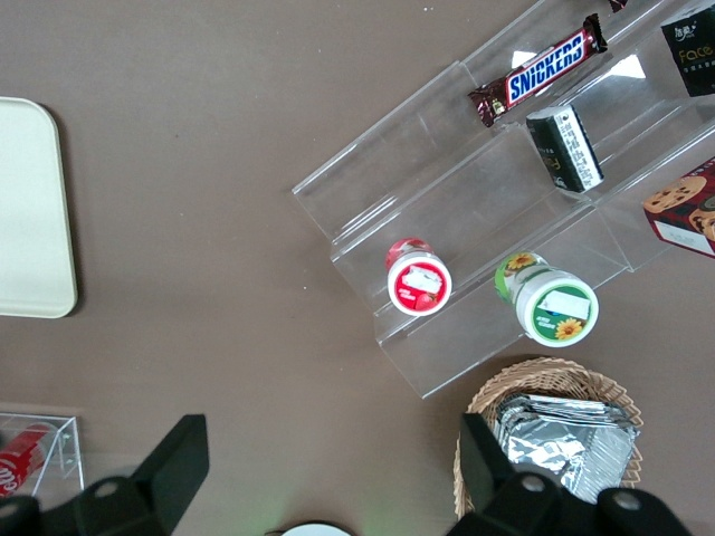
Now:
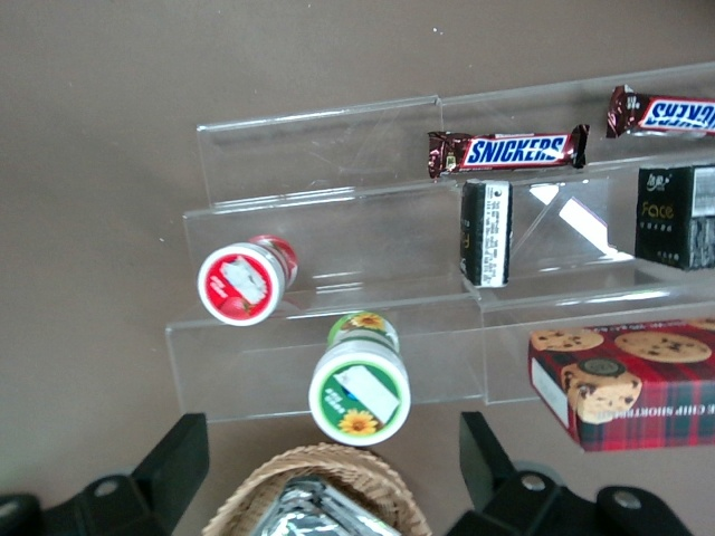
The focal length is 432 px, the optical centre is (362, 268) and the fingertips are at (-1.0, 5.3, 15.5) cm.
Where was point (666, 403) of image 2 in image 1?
out of view
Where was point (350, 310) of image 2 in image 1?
[496, 261]
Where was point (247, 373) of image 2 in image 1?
[449, 342]
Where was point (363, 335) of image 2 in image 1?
[534, 271]
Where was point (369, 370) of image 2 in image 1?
[559, 290]
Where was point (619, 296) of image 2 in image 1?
[698, 138]
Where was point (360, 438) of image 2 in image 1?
[573, 338]
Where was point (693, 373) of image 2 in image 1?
out of view
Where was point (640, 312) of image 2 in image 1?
out of view
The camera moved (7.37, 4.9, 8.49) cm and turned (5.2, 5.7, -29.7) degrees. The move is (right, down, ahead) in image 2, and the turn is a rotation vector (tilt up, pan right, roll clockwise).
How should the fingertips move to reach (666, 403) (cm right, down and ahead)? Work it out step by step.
Match in image 1: out of view, so can't triangulate
Depth by eye ≈ 22.5 cm
Right of the camera ≈ 16.0 cm
Down from the camera ≈ 7.1 cm
Offset = (right, down, depth) - fingertips = (16.0, 7.1, 22.5) - (-1.0, 5.3, 15.5) = (17.0, 1.8, 7.0) cm
Would the fingertips close on that exact spot? no
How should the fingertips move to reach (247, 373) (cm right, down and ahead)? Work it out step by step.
Match in image 1: (449, 342)
Lens distortion: small
With the camera's turn undone = (449, 342) rotated by (-5.2, -5.7, 29.7) degrees = (350, 404)
Parallax in x = 350 - 247 = 103 px
Pixels from centre = 350 - 362 = -12 px
Depth = (focal length · move right - pixels from centre · move ahead) / parallax = (432 · 7.37 - (-12) · 8.49) / 103 = (3183.84 - (-101.88)) / 103 = 3285.72 / 103 = 31.9 cm
Right of the camera = (x - centre x) · depth / focal length = (247 - 362) · 31.9 / 432 = -8.5 cm
Down from the camera = (y - centre y) · depth / focal length = (373 - 268) · 31.9 / 432 = 7.8 cm
Offset = (right, down, depth) - fingertips = (-8.5, 7.8, 31.9) - (-1.0, 5.3, 15.5) = (-7.5, 2.5, 16.4) cm
Would the fingertips close on that exact spot? no
